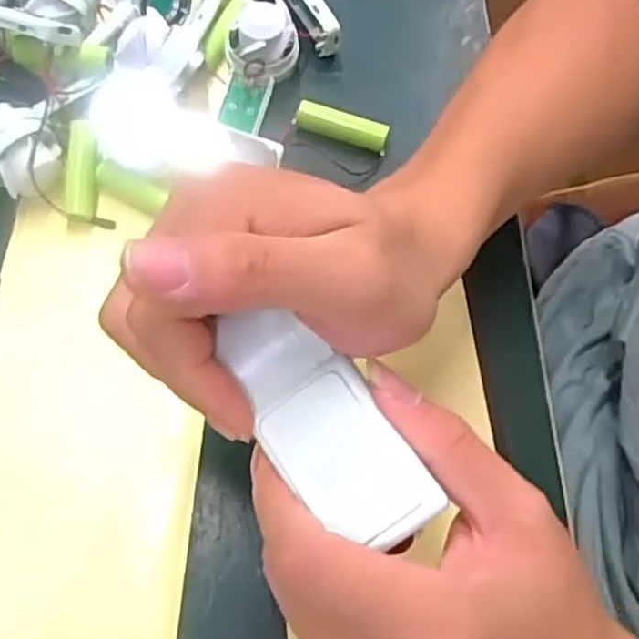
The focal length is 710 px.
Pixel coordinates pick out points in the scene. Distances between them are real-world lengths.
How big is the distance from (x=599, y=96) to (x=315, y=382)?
17.4cm

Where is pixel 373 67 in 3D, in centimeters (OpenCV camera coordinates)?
(3.1, -14.5, 40.7)

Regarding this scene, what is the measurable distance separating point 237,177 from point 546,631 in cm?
15.8

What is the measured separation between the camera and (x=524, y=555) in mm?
212

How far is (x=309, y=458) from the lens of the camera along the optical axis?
0.219 meters

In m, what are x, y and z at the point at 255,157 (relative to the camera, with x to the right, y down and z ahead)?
(-0.032, -0.081, 0.350)

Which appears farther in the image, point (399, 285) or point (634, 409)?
point (634, 409)

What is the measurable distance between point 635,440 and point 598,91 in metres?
0.157

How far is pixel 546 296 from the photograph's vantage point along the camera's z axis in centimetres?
46.9

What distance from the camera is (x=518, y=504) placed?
0.719 feet

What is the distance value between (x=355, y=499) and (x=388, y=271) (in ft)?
0.228

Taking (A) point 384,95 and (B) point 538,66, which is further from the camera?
(A) point 384,95

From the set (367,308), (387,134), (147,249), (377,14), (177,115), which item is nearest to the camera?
(147,249)

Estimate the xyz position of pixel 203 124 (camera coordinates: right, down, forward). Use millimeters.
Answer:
(-57, -96, 345)

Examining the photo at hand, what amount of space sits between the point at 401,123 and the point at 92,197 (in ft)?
0.555

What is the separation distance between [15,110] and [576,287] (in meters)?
0.343

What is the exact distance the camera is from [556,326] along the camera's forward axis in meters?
0.456

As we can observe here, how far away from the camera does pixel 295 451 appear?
220 millimetres

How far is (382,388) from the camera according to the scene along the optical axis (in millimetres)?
217

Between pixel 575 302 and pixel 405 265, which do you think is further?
pixel 575 302

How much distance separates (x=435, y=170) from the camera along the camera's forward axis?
259 mm

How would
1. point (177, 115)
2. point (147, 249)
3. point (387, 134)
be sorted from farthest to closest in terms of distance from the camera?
1. point (387, 134)
2. point (177, 115)
3. point (147, 249)

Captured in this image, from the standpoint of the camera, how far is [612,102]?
29.4 cm
